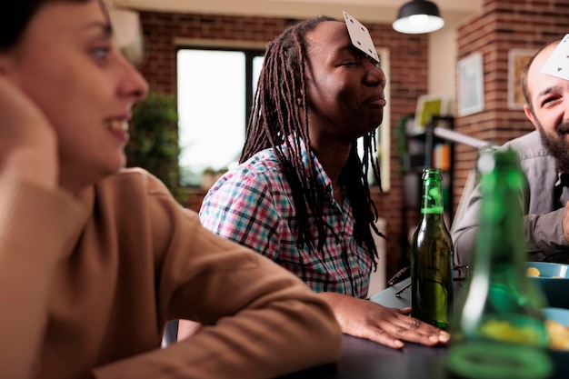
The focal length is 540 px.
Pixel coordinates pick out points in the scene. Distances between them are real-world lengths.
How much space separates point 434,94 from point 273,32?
1.90 meters

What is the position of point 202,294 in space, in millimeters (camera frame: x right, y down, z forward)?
(-111, 143, 732)

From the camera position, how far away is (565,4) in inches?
188

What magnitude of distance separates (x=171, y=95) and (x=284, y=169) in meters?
4.53

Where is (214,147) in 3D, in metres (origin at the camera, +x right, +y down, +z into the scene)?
(-0.75, -0.45, 5.82)

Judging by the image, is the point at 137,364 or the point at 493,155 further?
the point at 137,364

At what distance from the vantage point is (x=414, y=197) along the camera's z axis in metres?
5.59

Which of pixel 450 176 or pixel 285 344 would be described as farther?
pixel 450 176

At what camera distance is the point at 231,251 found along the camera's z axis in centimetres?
74

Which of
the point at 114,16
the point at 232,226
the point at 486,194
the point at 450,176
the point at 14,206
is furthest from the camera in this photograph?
the point at 450,176

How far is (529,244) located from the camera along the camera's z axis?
4.60 ft

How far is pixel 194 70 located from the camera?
5.78 m

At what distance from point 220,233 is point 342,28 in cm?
59

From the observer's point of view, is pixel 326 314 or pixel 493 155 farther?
pixel 326 314

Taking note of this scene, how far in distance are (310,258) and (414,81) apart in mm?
5276

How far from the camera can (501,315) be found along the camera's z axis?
1.27 ft

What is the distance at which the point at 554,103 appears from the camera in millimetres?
1678

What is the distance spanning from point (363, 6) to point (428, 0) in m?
1.61

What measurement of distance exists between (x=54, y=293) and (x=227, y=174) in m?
0.57

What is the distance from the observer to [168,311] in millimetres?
815

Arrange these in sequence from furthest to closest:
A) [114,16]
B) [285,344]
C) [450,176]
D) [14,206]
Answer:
[450,176]
[114,16]
[285,344]
[14,206]

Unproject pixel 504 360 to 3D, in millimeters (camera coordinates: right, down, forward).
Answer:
(148, 115, 365)

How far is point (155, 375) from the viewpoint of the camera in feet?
1.80
